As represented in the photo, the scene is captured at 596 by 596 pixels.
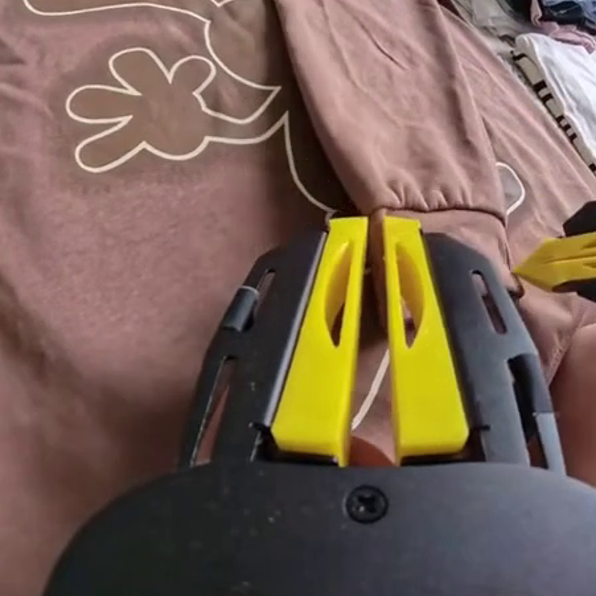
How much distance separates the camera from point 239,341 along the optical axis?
0.09 meters

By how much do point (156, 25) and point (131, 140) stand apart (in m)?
0.12

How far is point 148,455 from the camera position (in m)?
0.16

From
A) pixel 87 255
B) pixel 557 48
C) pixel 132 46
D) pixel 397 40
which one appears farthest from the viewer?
pixel 557 48

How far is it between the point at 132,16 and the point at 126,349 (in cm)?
25.9

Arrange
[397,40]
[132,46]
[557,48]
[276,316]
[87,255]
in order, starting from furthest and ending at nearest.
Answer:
1. [557,48]
2. [397,40]
3. [132,46]
4. [87,255]
5. [276,316]

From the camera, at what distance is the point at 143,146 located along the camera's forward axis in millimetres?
210

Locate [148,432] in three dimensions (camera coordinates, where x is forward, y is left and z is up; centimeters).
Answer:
(16.4, 6.9, -6.3)

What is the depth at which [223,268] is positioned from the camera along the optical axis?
0.668 ft

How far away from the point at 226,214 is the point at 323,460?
6.77 inches

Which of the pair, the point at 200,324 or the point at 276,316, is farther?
the point at 200,324

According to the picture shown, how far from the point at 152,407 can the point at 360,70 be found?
1.014 ft

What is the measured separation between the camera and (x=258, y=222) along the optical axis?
21.9cm

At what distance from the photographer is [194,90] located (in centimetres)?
23.3

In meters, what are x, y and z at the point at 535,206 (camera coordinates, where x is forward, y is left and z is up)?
(0.312, -0.237, 0.084)

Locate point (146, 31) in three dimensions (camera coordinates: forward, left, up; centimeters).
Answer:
(23.4, 13.3, 19.8)

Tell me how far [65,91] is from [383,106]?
0.25 metres

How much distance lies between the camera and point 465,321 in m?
0.08

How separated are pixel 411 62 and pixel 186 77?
0.24 meters

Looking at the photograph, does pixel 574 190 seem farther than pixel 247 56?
Yes

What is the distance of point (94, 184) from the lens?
0.637 ft

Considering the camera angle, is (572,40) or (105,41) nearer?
(105,41)

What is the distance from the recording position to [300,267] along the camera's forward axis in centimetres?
10.0
